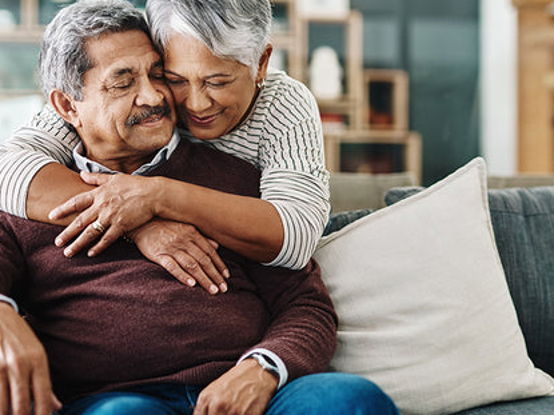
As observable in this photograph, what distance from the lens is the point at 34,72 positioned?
14.7ft

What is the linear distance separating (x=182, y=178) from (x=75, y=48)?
0.30 meters

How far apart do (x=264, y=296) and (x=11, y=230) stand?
0.48m

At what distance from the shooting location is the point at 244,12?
1.34m

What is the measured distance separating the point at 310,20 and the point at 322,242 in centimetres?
381

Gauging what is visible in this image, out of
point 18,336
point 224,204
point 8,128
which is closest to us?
point 18,336

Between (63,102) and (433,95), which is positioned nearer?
(63,102)

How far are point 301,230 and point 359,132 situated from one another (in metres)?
3.87

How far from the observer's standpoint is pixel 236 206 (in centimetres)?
124

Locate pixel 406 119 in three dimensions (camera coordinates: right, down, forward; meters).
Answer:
(0.96, -0.65, 5.27)

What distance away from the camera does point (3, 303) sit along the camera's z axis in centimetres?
109

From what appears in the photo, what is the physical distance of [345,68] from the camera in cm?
512

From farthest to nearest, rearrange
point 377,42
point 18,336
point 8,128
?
point 377,42 > point 8,128 > point 18,336

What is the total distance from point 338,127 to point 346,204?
299 centimetres

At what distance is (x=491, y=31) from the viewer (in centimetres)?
531

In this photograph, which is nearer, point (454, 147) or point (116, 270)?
point (116, 270)

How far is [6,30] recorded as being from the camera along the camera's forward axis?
14.5ft

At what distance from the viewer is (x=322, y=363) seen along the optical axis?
124 cm

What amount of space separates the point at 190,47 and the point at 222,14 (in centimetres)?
8

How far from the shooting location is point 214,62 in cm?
132

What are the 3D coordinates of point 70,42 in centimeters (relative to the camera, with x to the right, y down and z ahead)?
(-38, -30, 129)

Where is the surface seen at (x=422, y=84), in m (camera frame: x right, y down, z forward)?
(1.09, -0.92, 5.30)
